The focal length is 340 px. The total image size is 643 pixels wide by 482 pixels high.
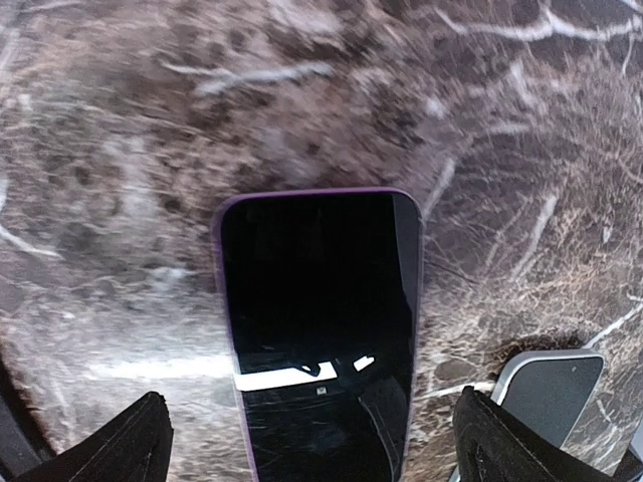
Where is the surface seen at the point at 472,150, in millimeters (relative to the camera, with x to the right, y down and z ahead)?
(60, -35, 117)

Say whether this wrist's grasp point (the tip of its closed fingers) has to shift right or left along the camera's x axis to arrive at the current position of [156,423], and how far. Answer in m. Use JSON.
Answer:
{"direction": "left", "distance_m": 0.047}

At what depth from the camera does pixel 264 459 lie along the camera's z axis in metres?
0.14

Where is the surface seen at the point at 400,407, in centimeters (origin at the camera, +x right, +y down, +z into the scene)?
(3.9, 7.3, 13.8)

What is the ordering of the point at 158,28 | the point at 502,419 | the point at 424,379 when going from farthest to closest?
1. the point at 424,379
2. the point at 158,28
3. the point at 502,419

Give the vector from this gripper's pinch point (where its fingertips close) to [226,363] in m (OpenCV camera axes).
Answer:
(-0.035, -0.003, 0.037)

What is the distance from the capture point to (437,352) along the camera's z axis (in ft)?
0.44

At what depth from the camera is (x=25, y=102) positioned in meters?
0.10

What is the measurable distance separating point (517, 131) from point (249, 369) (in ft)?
0.47

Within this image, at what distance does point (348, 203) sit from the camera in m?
0.12

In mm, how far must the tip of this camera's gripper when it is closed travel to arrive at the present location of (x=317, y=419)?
48

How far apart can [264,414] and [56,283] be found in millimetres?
107

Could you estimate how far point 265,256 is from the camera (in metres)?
0.12

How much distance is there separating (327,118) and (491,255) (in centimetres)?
8.3

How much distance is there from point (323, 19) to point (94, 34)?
90 millimetres

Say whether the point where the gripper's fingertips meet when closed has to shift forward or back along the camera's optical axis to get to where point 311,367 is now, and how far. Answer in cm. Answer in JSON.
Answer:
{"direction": "forward", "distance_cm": 3.6}

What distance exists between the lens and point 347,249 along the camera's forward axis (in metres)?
0.12

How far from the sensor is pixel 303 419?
135mm

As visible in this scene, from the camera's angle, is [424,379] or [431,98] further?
[424,379]

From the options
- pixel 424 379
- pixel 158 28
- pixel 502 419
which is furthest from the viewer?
pixel 424 379

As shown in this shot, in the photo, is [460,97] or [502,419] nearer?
[502,419]

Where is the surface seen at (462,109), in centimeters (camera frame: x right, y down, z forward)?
(5.6, -4.9, 11.4)

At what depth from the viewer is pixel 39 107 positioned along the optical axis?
0.10 metres

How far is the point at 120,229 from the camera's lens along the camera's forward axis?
0.384 ft

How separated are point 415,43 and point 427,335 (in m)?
0.11

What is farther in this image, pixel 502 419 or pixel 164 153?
pixel 164 153

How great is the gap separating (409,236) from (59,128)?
14.3 cm
